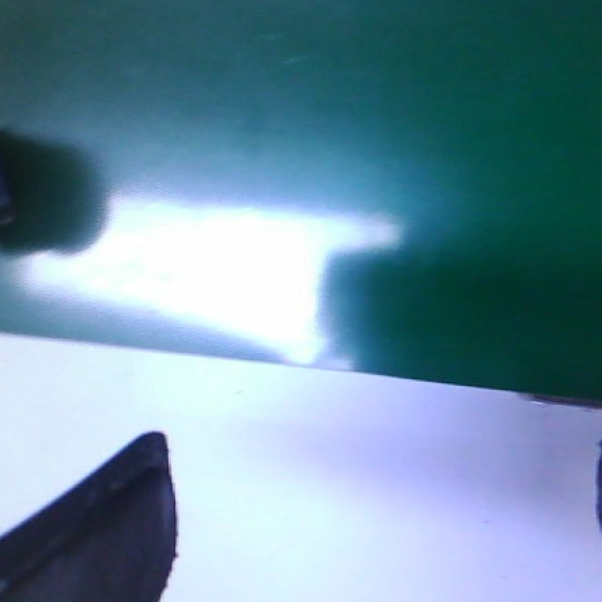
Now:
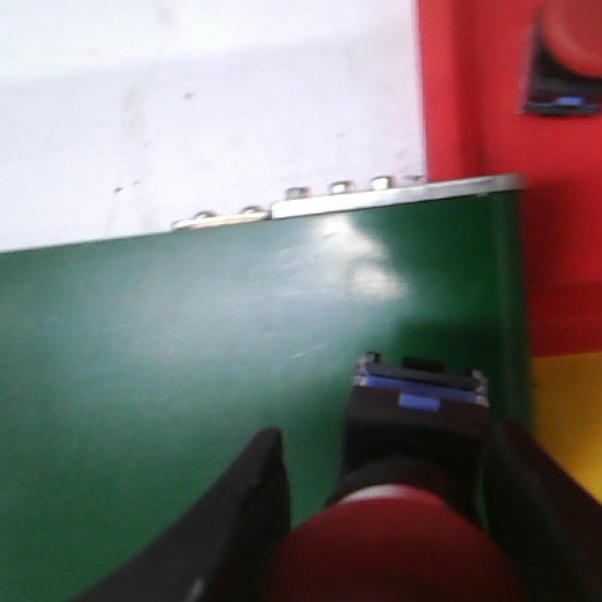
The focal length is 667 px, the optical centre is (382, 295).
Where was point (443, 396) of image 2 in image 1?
moved
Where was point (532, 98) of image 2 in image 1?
out of view
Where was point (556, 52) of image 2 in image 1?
out of view
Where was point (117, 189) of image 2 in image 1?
out of view
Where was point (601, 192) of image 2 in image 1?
out of view
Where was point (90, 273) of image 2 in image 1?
out of view
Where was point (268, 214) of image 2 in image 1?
out of view
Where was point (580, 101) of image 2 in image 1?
out of view
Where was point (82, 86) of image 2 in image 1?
out of view
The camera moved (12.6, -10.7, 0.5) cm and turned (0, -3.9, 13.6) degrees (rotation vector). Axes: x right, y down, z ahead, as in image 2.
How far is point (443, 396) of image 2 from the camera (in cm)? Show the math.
Match in image 1: it moved, so can't triangulate
Depth ≈ 11.9 cm
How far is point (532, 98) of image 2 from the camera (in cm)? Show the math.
Match in image 1: out of view, so can't triangulate
Depth ≈ 24.3 cm
